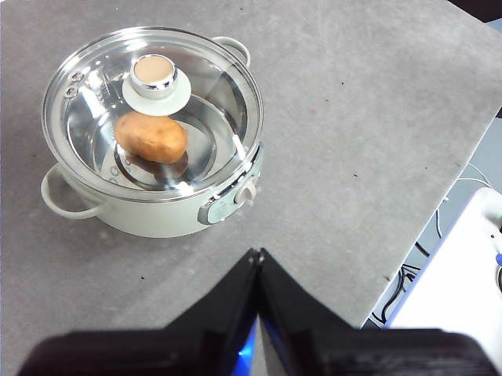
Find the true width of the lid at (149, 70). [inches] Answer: approximately 9.4 inches
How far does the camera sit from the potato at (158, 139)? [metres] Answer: approximately 0.427 metres
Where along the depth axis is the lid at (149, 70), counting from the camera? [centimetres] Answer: approximately 35.9 centimetres
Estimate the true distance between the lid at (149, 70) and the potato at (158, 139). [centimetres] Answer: approximately 9.1 centimetres
